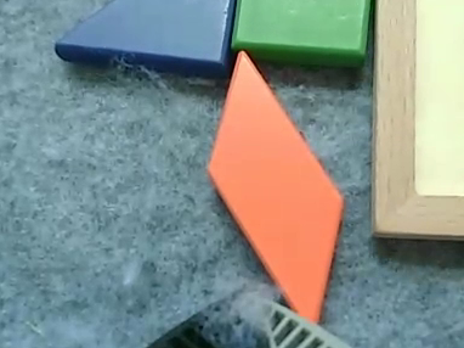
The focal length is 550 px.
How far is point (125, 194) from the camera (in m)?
0.144
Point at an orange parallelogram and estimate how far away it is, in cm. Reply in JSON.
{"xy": [282, 197], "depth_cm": 13.3}
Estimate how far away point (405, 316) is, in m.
0.135
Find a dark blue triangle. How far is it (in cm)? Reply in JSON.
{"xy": [171, 23], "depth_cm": 14.4}
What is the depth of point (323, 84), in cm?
14.6
